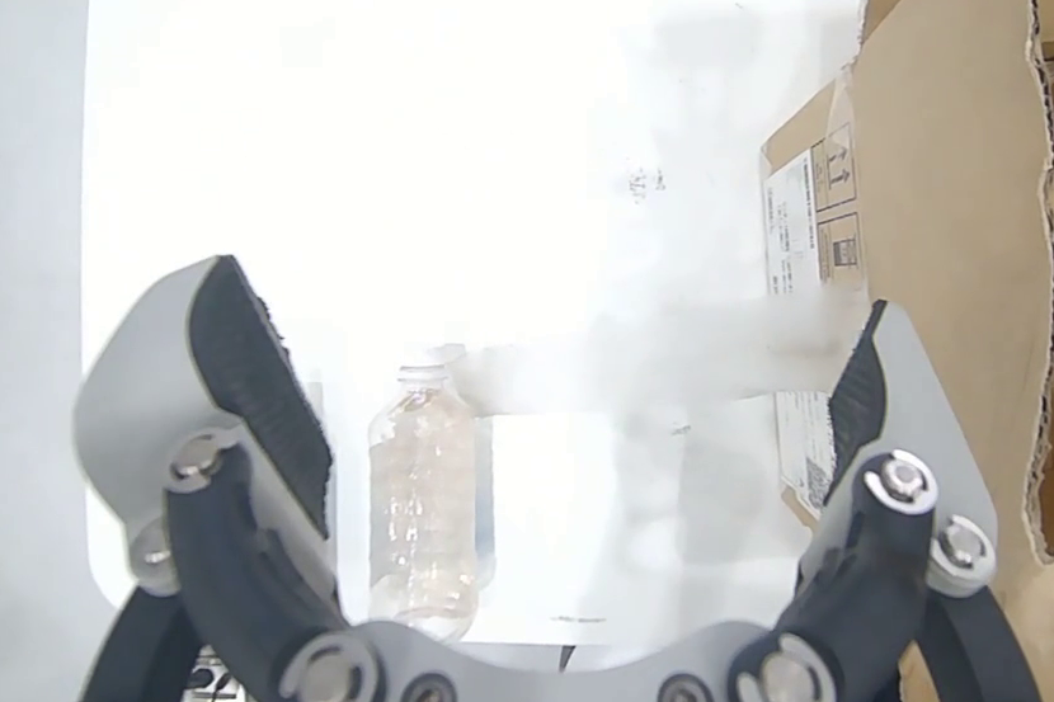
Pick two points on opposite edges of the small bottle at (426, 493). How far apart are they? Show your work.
Physical size ≈ 6.5 cm
Edges: (371, 494), (475, 493)
Size in the image = sqrt((475 - 371)^2 + (494 - 493)^2) = 104 px
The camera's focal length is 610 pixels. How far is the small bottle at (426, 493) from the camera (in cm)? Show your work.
Depth = focal length * physical size / size in the image = 610 * 6.5 / 104 = 38.1 cm
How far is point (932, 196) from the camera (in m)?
0.183
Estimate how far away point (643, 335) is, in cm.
40.9
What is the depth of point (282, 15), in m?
0.429
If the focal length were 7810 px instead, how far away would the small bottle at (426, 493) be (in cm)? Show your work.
Depth = focal length * physical size / size in the image = 7810 * 6.5 / 104 = 488.1 cm
